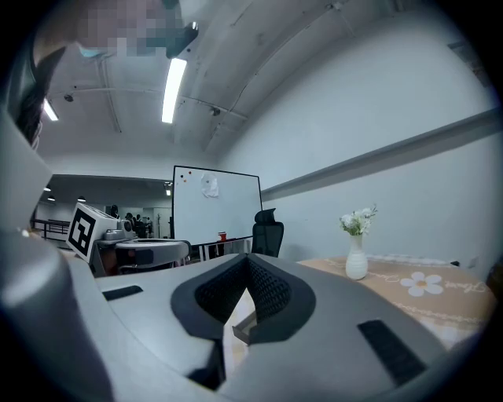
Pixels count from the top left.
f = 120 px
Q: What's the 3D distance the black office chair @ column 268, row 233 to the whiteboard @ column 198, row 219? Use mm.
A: 772 millimetres.
